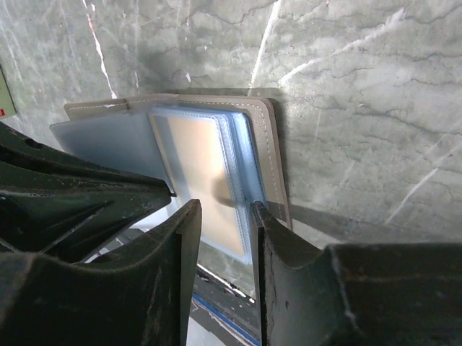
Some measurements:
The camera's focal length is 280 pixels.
Q1. fingertips to the card at (198, 162), forward component along the gripper's pointing direction only? Use a full sentence.
A1. To be level with the card at (198, 162), the gripper must still advance 2.0 centimeters.

Q2. what's the side-to-side gap from the fingers to the grey cover at (278, 158)
Use a full sentence.
A2. With respect to the gripper tips, the lateral displacement of the grey cover at (278, 158) is 2.2 centimeters right.

Q3. Relative to the gripper, how far over to the left or right is the card at (198, 162)? Use a full sentence.
A3. In the left-right direction, the card at (198, 162) is displaced from the claw by 1.7 centimeters left.

Q4. depth of the grey cover at (278, 158)
Use a full sentence.
A4. The grey cover at (278, 158) sits 12.8 centimeters from the camera.

